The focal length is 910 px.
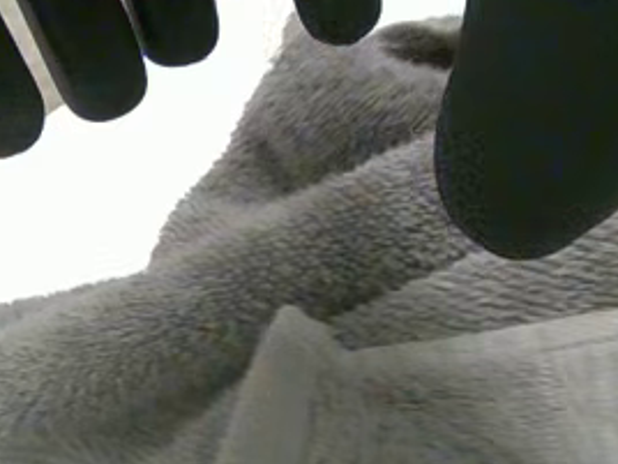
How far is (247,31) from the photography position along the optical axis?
53.2cm

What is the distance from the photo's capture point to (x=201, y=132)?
445 mm

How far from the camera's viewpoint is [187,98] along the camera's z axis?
492 mm

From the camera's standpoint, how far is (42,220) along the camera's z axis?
0.463 m

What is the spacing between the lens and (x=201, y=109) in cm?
46.7
